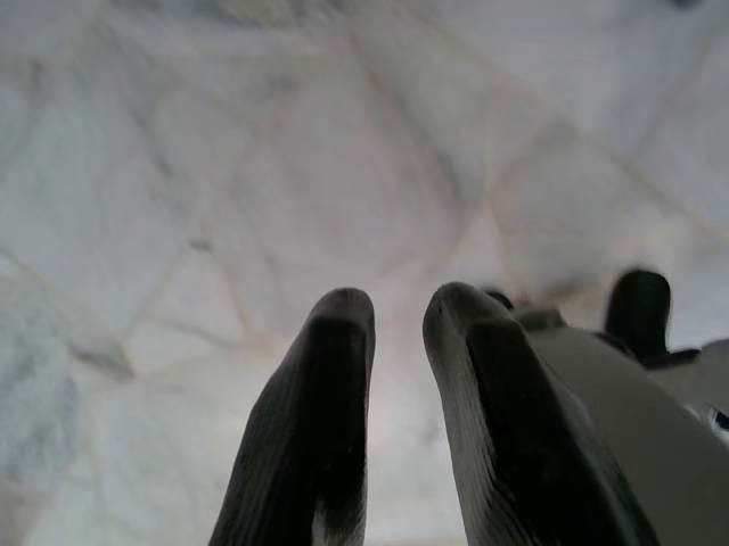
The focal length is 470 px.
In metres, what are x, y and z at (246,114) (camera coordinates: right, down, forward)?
(-0.167, -0.218, 0.641)

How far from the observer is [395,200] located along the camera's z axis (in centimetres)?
62.2

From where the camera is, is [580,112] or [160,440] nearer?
[580,112]

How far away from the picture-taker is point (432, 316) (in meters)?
0.10

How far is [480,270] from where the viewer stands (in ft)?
2.01

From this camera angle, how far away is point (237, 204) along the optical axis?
2.147 ft

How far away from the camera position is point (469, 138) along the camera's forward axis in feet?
1.98

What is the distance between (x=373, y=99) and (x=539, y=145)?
0.22 metres

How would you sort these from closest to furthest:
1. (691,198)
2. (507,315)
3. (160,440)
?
(507,315)
(691,198)
(160,440)

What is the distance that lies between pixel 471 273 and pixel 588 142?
21.9cm

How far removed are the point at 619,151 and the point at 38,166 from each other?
882 millimetres

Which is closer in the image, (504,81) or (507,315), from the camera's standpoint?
(507,315)

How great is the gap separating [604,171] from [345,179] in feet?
1.08

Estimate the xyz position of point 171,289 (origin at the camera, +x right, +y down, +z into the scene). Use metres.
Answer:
(-0.289, 0.026, 0.686)

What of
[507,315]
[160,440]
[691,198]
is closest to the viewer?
[507,315]

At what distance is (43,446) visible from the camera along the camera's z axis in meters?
0.75

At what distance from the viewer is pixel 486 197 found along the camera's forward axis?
1.985 feet

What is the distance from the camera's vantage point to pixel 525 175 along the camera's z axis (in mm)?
596

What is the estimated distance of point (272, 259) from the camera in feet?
2.14

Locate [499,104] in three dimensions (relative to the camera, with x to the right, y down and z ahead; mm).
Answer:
(169, -216, 596)

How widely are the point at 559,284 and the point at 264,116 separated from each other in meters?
0.45

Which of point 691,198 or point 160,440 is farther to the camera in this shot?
point 160,440

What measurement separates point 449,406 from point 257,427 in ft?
0.12
